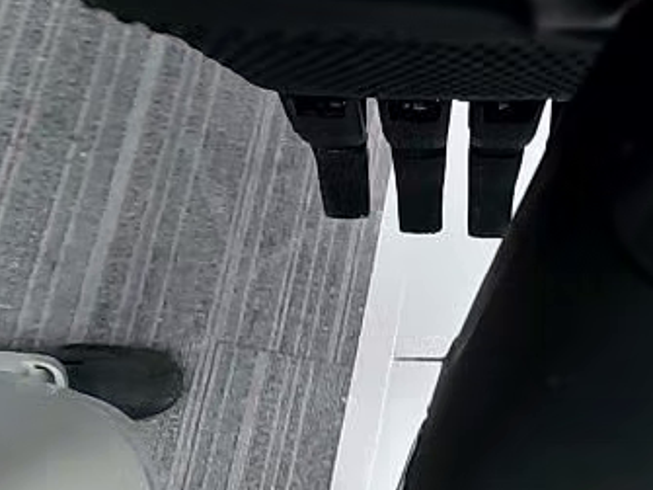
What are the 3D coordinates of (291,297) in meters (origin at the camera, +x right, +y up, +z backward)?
(-0.036, -0.058, -0.666)

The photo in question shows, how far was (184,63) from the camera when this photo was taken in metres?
0.659

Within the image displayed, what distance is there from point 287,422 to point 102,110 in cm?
36.3

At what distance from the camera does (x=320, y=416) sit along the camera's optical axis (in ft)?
2.157

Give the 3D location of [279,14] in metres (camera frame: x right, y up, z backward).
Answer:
(-0.004, 0.021, -0.055)

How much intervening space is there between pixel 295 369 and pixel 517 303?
622 mm

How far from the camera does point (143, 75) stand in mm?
644

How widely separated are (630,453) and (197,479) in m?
0.616

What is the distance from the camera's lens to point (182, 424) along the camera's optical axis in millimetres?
608

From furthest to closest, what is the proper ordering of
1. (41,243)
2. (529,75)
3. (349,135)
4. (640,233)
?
(41,243)
(349,135)
(529,75)
(640,233)

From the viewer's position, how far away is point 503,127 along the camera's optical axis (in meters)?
0.118

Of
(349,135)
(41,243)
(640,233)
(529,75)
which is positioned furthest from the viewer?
(41,243)

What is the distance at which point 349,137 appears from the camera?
0.139 metres

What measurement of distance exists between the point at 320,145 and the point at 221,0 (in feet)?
0.297

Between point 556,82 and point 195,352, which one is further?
point 195,352

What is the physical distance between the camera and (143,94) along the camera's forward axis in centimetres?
64.2

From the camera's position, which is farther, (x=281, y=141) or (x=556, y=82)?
(x=281, y=141)

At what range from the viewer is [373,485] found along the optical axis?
564 mm

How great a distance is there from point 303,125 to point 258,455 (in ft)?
1.825

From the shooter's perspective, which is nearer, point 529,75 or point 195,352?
point 529,75

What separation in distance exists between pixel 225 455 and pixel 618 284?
62.5 cm

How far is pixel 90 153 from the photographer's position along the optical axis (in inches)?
24.29

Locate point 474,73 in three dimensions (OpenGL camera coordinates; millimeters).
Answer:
(20, 24, -78)
